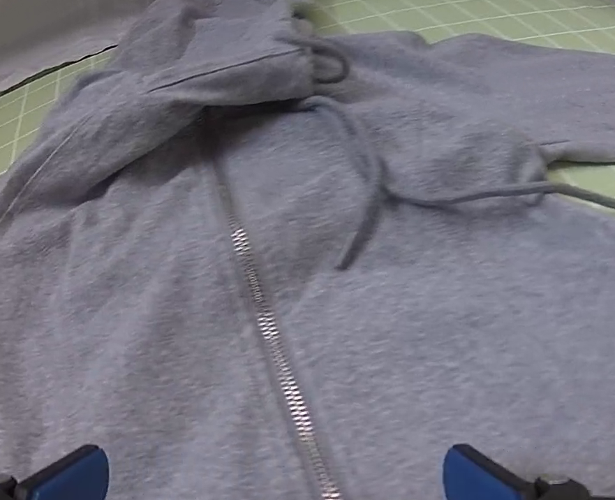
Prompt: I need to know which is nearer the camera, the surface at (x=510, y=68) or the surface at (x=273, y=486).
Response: surface at (x=273, y=486)

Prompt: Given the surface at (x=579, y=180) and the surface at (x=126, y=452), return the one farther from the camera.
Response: surface at (x=579, y=180)

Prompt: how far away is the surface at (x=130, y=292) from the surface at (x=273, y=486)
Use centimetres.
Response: 12.4

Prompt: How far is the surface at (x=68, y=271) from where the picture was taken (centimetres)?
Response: 26.3

